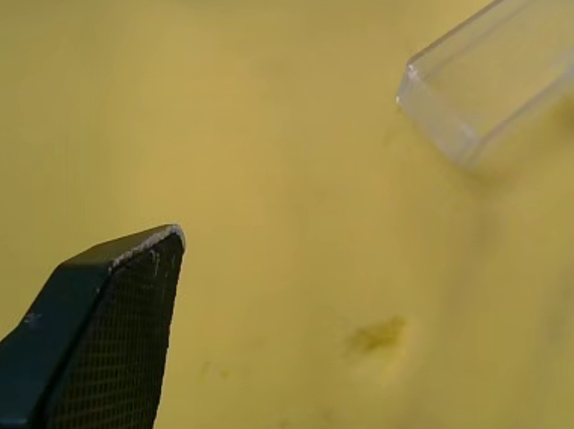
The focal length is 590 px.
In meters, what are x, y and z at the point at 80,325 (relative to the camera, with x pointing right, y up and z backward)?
(-0.023, -0.012, -0.067)

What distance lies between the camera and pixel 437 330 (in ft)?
0.53

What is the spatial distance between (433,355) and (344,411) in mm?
29

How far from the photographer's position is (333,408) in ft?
0.52

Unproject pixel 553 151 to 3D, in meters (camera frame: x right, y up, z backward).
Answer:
(0.085, 0.020, -0.179)

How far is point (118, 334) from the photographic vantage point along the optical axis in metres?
0.07

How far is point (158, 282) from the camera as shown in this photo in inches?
3.69

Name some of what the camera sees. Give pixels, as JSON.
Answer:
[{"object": "cover", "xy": [528, 50]}]

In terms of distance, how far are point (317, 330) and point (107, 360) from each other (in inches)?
3.88

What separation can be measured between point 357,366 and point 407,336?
0.64 inches

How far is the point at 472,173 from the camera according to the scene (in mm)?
177

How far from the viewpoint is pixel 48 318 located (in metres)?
0.07

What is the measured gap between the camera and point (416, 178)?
0.583 feet

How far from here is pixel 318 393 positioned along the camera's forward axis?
158mm
